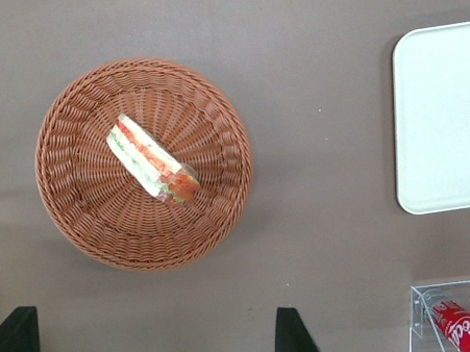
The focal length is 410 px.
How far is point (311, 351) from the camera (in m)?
0.115
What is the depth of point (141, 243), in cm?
60.1
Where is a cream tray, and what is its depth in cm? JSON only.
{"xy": [463, 117], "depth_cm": 57.6}
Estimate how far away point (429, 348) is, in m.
0.663
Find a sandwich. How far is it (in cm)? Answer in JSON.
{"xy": [154, 159], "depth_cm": 48.9}
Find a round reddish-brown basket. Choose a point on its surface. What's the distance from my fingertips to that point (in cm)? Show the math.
Where the fingertips would meet: at (160, 314), depth ≈ 16.3 cm
Round reddish-brown basket: at (78, 209), depth ≈ 59.4 cm
Forward = object depth − fingertip depth = 59.4 − 16.3 = 43.1 cm
Right of the fingertips ≈ -15.2 cm
Down from the fingertips ≈ -1.5 cm
Total distance = √(forward² + right² + down²) = √(43.1² + (-15.2)² + (-1.5)²) = 45.7 cm
